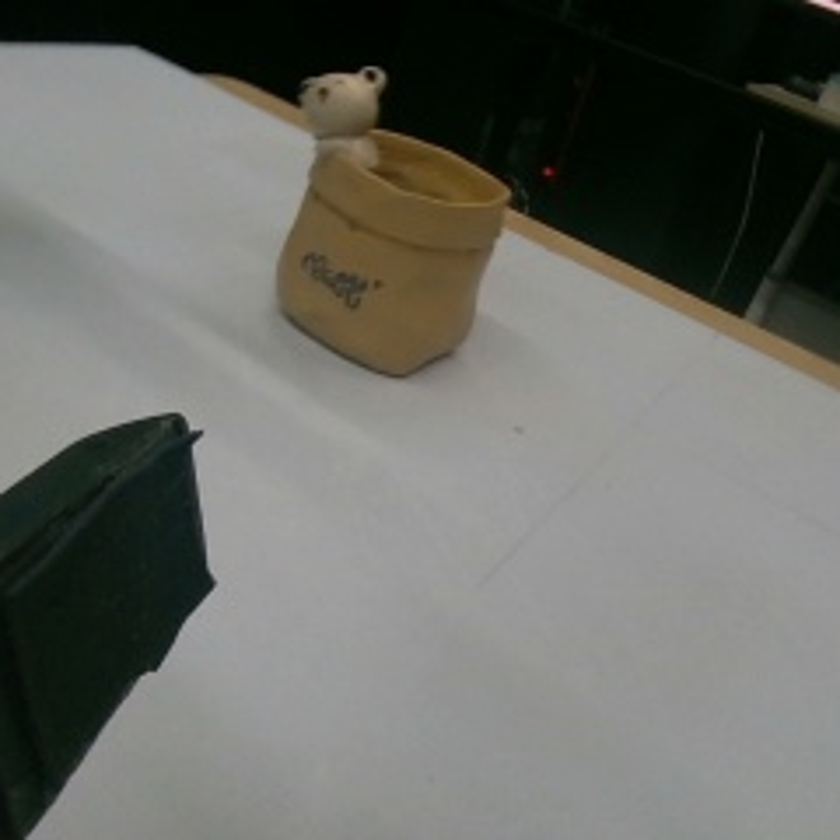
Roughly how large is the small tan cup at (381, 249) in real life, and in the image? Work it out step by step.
Physical size: about 7.4 cm
Edges: (300, 221), (478, 283)
Size in pixels = sqrt((478 - 300)^2 + (283 - 221)^2) = 188 px
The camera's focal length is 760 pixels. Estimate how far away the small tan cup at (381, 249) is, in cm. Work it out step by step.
Distance from the camera = focal length * physical size / size in pixels = 760 * 7.4 / 188 = 29.9 cm
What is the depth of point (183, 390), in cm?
26.7
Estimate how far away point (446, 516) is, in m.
0.25
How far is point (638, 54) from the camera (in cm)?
115.9
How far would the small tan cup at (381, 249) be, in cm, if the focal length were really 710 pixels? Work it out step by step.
Distance from the camera = focal length * physical size / size in pixels = 710 * 7.4 / 188 = 27.9 cm
